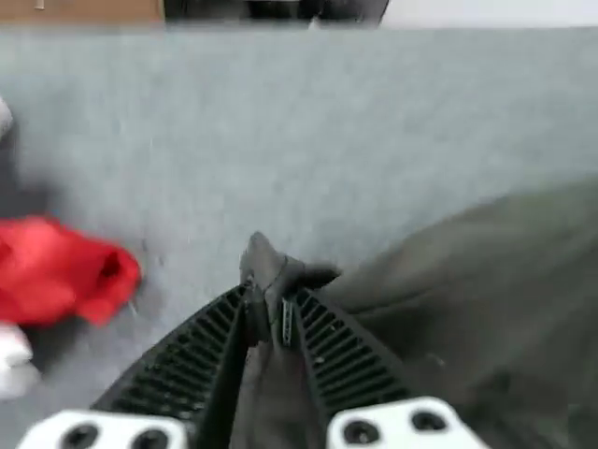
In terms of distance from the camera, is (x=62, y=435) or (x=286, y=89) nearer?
(x=62, y=435)

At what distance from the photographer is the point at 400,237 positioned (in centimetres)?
34.5

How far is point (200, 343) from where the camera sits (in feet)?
0.322

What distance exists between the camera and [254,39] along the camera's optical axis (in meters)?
0.437

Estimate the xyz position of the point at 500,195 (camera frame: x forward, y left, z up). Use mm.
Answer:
(379, -188, 21)

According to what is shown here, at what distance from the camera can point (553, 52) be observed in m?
0.479

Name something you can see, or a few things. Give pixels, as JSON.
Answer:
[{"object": "cloth", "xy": [487, 298]}]

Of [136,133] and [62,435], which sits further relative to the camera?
[136,133]

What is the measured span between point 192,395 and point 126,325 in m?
0.221

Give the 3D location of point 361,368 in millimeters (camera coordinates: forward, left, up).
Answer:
(91, -16, -32)

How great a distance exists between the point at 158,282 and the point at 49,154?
149mm

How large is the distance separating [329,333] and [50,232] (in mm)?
186

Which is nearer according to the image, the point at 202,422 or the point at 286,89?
the point at 202,422

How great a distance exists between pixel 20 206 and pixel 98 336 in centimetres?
12.2

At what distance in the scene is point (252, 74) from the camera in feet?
1.369

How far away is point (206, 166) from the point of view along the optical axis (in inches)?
13.80

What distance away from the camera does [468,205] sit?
0.371m

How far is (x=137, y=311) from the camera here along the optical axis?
288 millimetres
